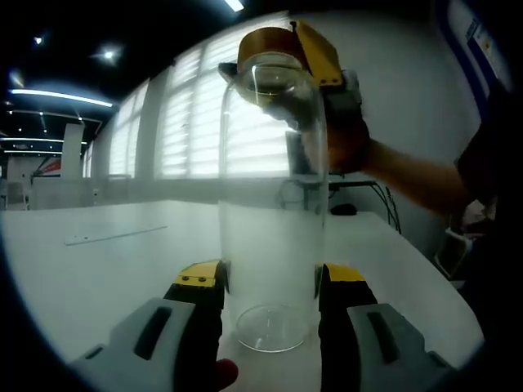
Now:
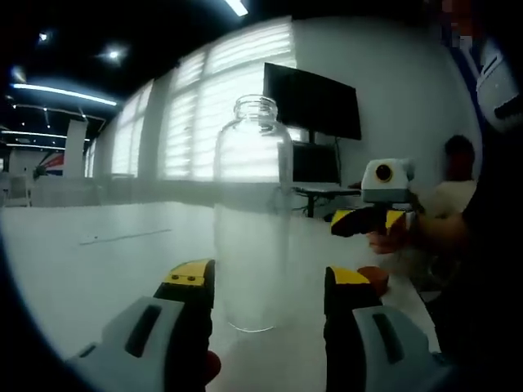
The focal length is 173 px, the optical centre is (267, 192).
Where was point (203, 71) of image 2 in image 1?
[199, 68]
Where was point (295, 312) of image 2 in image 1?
hidden
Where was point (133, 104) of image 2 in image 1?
[129, 105]
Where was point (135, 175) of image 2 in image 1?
[132, 176]
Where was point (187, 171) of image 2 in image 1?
[185, 170]
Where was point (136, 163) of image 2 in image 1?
[133, 164]
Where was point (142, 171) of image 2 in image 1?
[139, 171]
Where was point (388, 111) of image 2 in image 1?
[389, 103]
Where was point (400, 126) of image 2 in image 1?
[402, 118]
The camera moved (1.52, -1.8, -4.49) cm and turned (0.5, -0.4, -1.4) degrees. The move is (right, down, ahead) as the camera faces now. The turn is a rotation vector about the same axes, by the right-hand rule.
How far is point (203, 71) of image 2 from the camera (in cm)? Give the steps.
Same point in image 1: (199, 68)
Lens distortion: too large to triangulate
Depth by eye ≈ 166.7 cm
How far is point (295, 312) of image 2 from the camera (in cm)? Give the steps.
Same point in image 1: hidden, so can't triangulate
Depth by eye ≈ 15.4 cm
